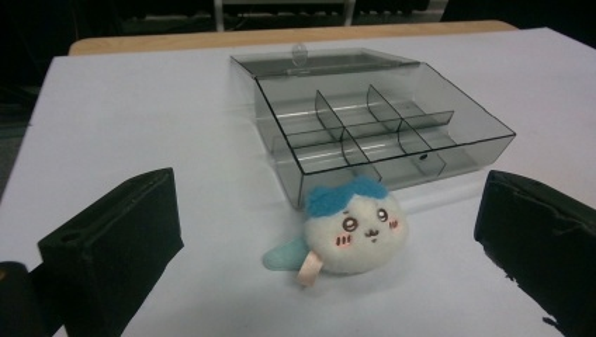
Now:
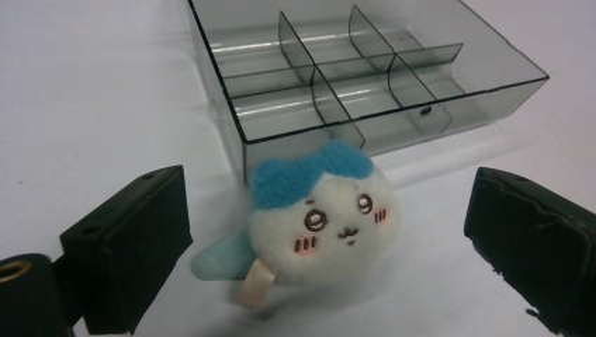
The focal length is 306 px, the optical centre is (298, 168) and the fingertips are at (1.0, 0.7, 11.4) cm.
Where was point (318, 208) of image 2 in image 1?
[351, 216]
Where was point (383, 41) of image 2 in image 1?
[392, 109]
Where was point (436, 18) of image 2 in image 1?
[433, 93]
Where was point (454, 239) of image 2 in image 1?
[453, 251]
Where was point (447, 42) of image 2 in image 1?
[442, 110]
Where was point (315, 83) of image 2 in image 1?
[344, 139]
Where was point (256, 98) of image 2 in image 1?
[302, 150]
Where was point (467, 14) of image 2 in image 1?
[454, 90]
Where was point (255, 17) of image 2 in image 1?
[297, 93]
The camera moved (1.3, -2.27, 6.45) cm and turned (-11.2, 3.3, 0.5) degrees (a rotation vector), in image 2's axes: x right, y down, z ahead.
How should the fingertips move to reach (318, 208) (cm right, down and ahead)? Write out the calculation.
Same point in image 1: (351, 216)
Lens distortion: small
Corrected for the turn = (351, 216) rotated by (11.2, -3.3, -0.5) degrees = (333, 155)
Disparity in y = 155 − 208 = -53 px
Pixels from centre = 155 − 168 = -13 px
Depth = (focal length × move down − pixels from centre × move ahead) ÷ disparity = (306 × (-2.27) − (-13) × 6.45) ÷ (-53) = (-694.62 − (-83.85)) ÷ (-53) = -610.77 ÷ (-53) = 11.5 cm
Right of the camera = (x − centre x) × depth ÷ focal length = (318 − 298) × 11.5 ÷ 306 = 0.8 cm
Down from the camera = (y − centre y) × depth ÷ focal length = (208 − 168) × 11.5 ÷ 306 = 1.5 cm
Offset = (right, down, depth) − fingertips = (0.8, 1.5, 11.5) − (1.0, 0.7, 11.4) = (-0.2, 0.8, 0.1) cm
If I closed now, would that point be between the fingertips? yes
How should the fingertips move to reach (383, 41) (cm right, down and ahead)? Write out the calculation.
Same point in image 1: (392, 109)
Lens distortion: small
Corrected for the turn = (392, 109) rotated by (11.2, -3.3, -0.5) degrees = (377, 44)
Disparity in x = 377 − 383 = -6 px, too small to triangulate
Estimated depth ≈ 21.1 cm
Right of the camera = (x − centre x) × depth ÷ focal length = (383 − 298) × 21.1 ÷ 306 = 5.9 cm
Down from the camera = (y − centre y) × depth ÷ focal length = (41 − 168) × 21.1 ÷ 306 = -8.8 cm
Offset = (right, down, depth) − fingertips = (5.9, -8.8, 21.1) − (1.0, 0.7, 11.4) = (4.9, -9.5, 9.7) cm
If I closed now, would that point be between the fingertips? no
